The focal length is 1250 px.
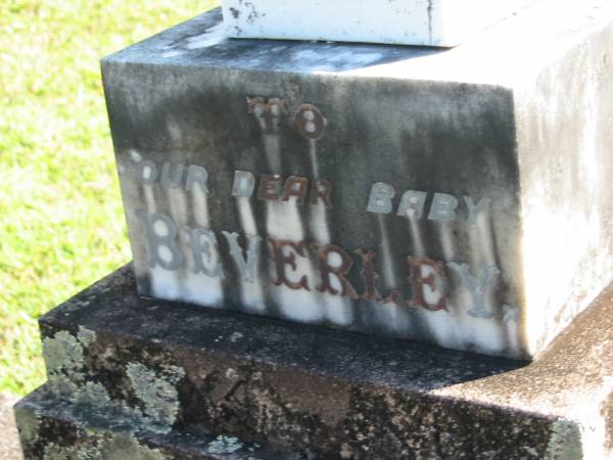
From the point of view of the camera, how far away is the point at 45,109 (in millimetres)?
4891

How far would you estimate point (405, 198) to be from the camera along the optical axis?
84.0 inches

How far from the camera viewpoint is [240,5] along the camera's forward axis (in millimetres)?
2334

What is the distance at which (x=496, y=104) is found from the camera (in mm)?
1985

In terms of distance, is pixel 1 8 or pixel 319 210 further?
pixel 1 8

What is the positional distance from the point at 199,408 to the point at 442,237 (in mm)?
601

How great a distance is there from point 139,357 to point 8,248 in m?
1.72

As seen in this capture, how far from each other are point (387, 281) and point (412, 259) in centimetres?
8

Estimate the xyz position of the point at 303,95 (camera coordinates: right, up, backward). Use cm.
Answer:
(0, 23, -216)

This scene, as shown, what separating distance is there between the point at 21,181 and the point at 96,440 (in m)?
2.09

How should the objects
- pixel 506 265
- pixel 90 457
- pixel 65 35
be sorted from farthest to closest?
pixel 65 35 → pixel 90 457 → pixel 506 265

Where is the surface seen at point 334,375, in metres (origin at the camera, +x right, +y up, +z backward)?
(0.05, -0.25, -2.19)

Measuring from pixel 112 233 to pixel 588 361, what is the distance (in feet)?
7.48

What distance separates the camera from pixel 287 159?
7.32ft

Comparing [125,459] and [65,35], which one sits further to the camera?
[65,35]

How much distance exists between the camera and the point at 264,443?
7.61ft

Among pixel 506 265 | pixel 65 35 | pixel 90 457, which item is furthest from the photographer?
pixel 65 35

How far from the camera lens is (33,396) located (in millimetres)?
2586

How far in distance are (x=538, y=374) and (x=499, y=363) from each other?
8cm

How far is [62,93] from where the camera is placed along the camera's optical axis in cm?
502

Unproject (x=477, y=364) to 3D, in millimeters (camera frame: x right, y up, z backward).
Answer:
(297, -233, -2168)

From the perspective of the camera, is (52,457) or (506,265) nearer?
(506,265)

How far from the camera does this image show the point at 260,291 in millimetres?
2383
